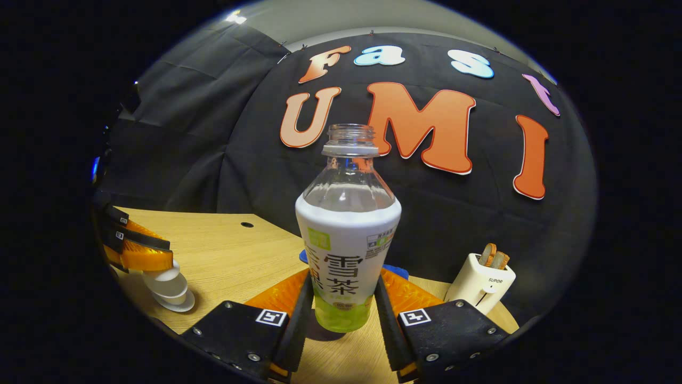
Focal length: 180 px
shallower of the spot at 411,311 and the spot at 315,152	the spot at 411,311
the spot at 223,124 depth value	711 millimetres
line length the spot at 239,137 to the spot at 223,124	148 millimetres
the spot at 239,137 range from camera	781 millimetres
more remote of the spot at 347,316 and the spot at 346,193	the spot at 347,316
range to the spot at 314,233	81 millimetres
